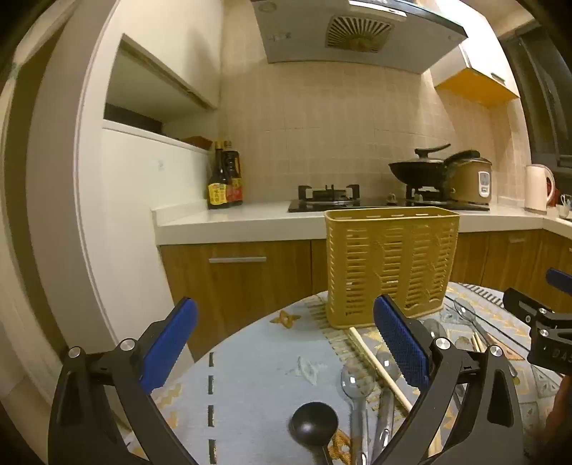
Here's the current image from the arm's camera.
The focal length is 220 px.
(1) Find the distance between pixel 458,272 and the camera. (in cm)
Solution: 51 cm, roughly.
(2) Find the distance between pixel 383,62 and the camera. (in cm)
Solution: 82 cm, roughly.
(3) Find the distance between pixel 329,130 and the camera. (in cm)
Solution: 97 cm, roughly.
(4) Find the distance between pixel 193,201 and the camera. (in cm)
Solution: 74 cm, roughly.
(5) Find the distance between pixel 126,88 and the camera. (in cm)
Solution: 49 cm, roughly.
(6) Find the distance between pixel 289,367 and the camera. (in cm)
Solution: 21 cm, roughly.
